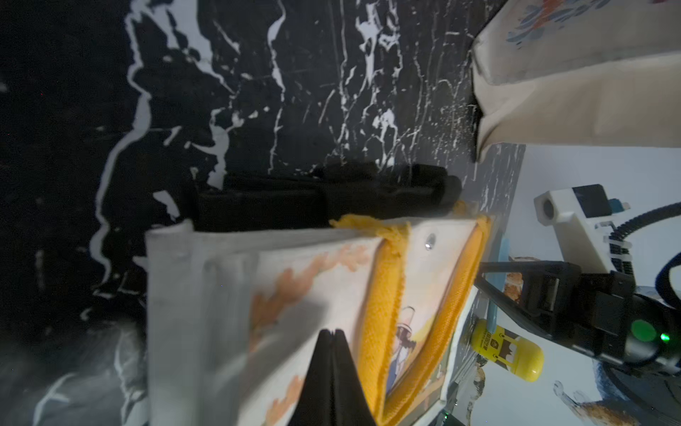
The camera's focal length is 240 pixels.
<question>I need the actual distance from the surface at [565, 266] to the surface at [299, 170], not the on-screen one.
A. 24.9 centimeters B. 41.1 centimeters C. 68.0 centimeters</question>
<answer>A</answer>
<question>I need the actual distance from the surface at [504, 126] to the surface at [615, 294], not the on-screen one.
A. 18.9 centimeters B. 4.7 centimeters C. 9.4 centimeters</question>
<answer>A</answer>
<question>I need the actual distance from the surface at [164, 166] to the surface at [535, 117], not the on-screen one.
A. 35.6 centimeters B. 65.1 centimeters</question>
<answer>A</answer>
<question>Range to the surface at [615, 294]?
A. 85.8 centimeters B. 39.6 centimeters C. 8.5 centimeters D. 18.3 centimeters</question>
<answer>D</answer>
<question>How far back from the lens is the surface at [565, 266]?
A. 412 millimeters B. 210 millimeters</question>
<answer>B</answer>
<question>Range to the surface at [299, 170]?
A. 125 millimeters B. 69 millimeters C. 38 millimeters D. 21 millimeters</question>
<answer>A</answer>
